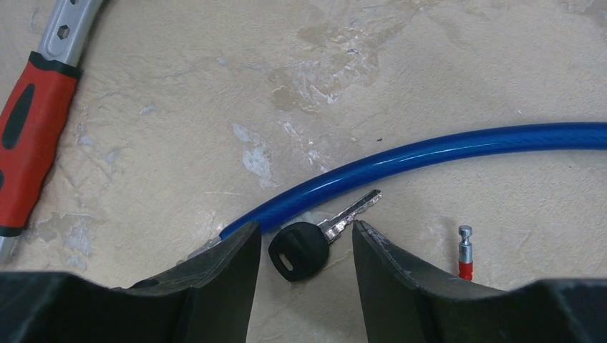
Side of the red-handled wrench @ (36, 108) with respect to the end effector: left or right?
Left
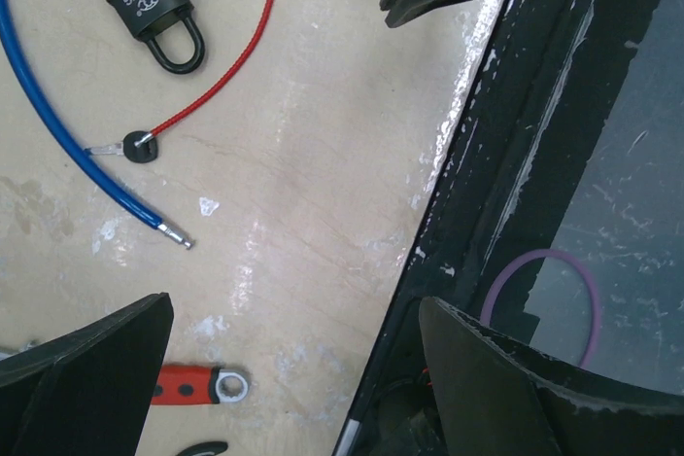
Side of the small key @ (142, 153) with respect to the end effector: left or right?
Left
